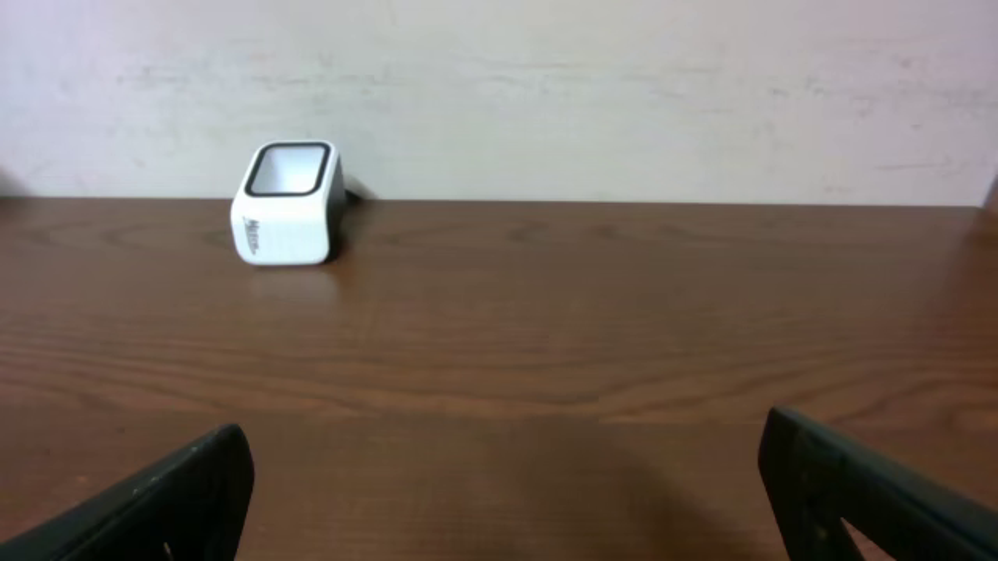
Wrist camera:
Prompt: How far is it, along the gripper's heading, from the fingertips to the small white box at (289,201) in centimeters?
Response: 37.0 centimeters

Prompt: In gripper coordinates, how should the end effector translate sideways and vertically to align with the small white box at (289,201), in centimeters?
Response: 18.8 centimeters left, 5.5 centimeters down

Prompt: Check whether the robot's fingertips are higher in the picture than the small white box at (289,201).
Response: no

